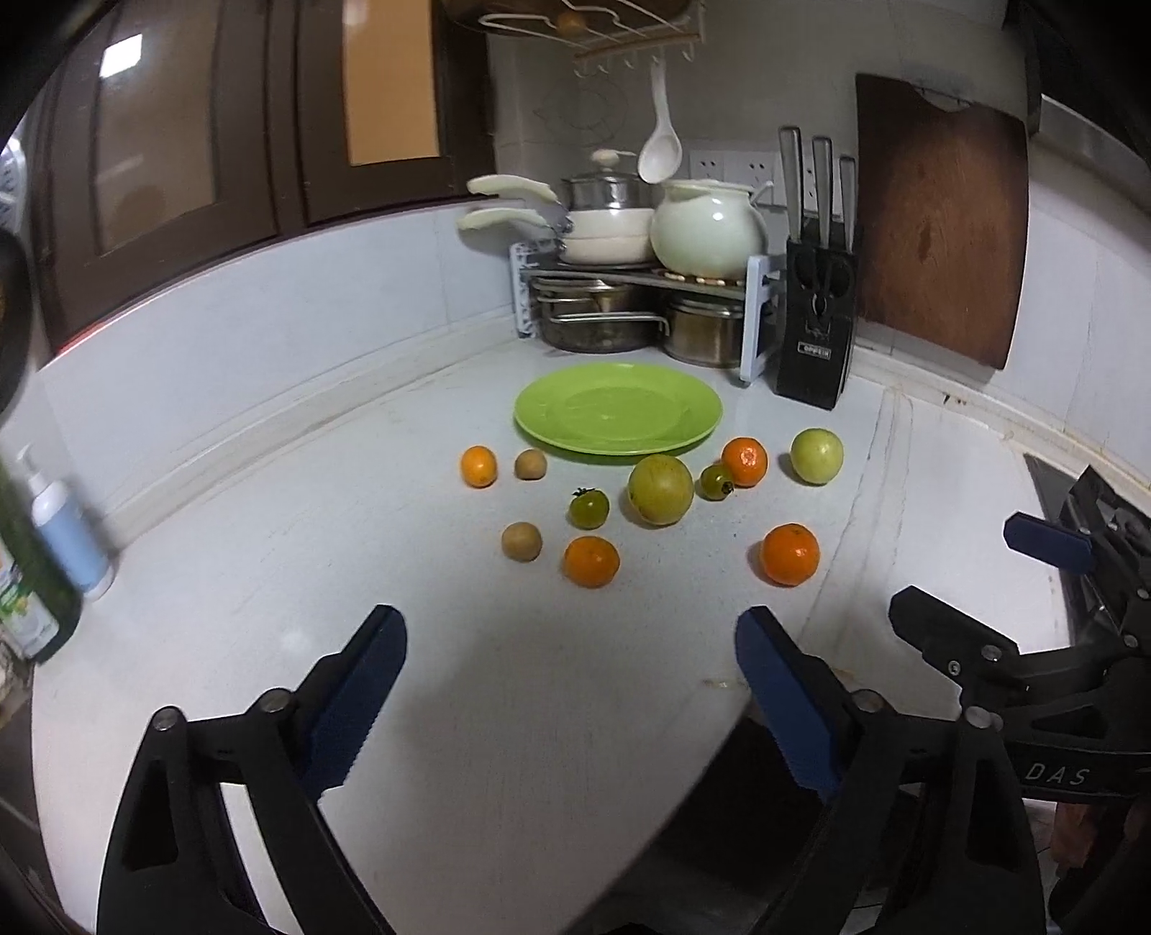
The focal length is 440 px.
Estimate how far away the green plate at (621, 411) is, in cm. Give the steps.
Physical span: about 21.7 cm
Edges: (514, 409), (721, 409)
Span in the image = 721 - 514 = 207 px
Distance from the camera = focal length * physical span / span in the image = 440 * 21.7 / 207 = 46.1 cm
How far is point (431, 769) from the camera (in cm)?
18.4
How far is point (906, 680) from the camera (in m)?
0.193
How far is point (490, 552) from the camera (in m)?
0.315
